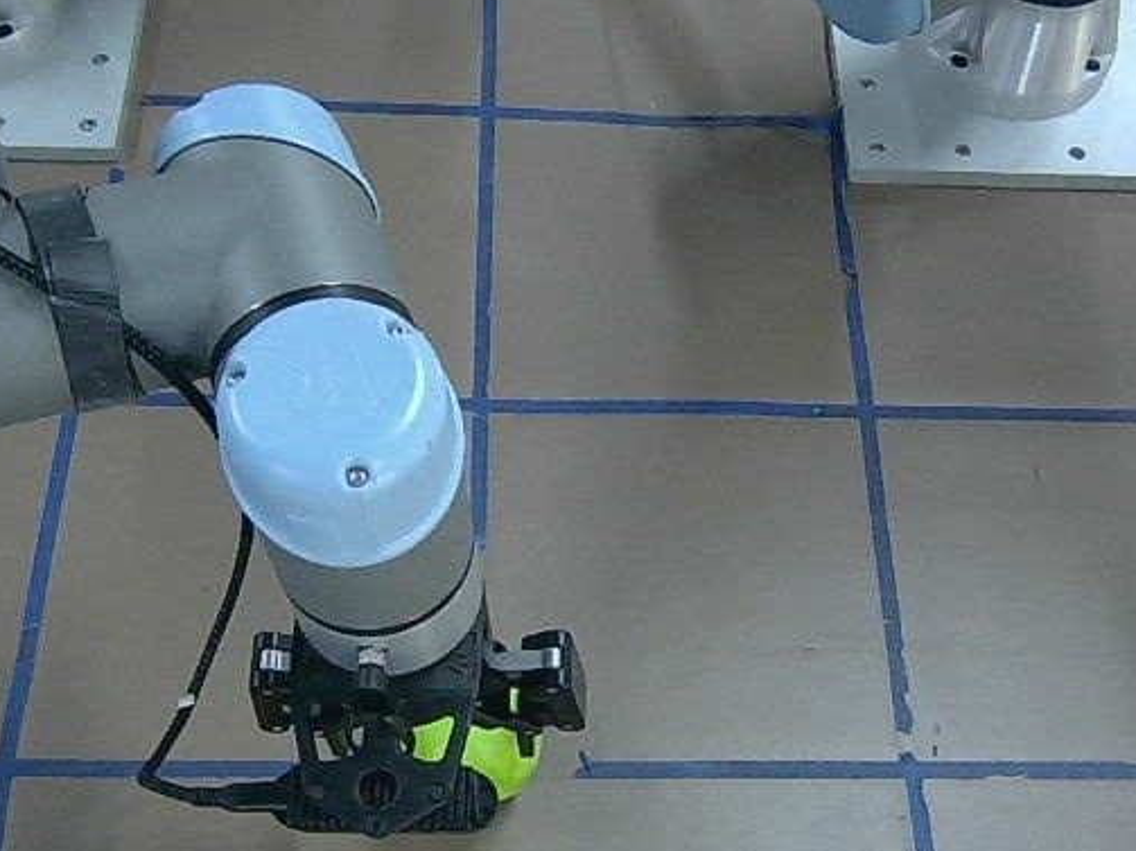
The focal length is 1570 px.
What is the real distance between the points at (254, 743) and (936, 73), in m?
0.655
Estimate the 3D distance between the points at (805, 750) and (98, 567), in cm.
41.6
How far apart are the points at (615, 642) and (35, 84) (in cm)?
56.7
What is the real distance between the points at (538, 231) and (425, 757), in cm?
50.8
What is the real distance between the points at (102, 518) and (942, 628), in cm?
49.4
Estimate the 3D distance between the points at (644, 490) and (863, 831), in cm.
24.1
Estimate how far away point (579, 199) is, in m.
1.057
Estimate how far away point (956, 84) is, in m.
1.090
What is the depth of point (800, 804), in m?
0.854
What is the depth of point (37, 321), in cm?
53.5
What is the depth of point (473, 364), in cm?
98.7
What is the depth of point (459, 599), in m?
0.592
